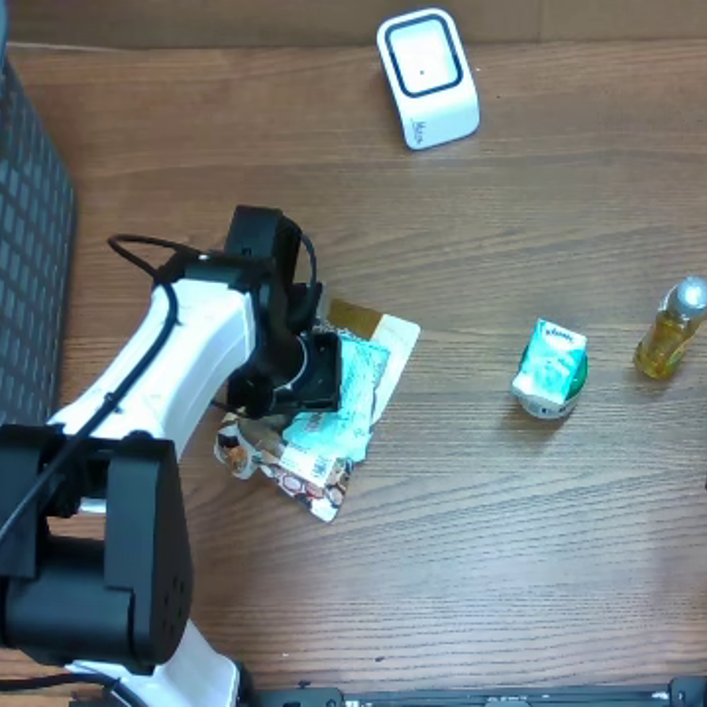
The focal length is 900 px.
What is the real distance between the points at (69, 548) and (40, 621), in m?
0.038
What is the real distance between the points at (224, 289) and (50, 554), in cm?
21.0
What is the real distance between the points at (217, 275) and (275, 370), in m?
0.141
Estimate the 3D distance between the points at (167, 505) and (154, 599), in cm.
4.7
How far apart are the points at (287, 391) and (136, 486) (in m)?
0.339
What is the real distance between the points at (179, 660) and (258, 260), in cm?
27.6
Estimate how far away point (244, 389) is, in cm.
80.3
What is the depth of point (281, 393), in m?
0.784
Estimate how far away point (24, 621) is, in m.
0.458
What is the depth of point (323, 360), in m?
0.801
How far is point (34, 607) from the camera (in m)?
0.457
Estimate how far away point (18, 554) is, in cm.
45.4
